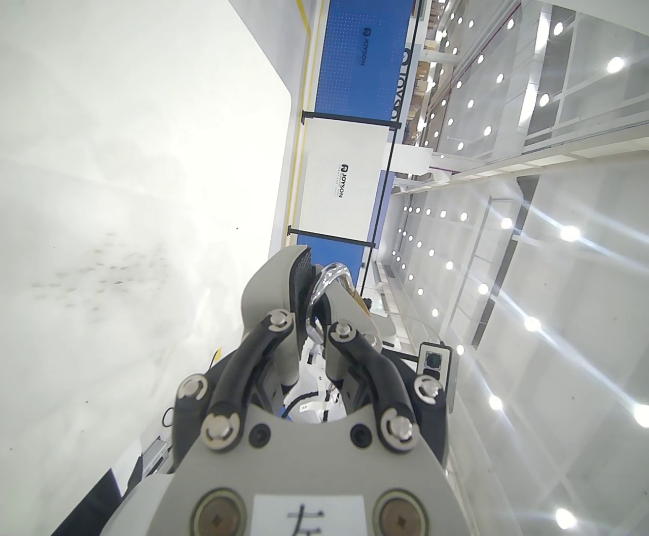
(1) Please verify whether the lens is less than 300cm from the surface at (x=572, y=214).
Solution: no
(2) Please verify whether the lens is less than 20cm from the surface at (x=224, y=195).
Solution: no
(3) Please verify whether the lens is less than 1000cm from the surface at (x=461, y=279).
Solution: yes
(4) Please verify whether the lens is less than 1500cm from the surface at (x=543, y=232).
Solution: yes
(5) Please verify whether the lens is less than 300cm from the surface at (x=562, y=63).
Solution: no
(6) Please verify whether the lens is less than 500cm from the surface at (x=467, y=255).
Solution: no
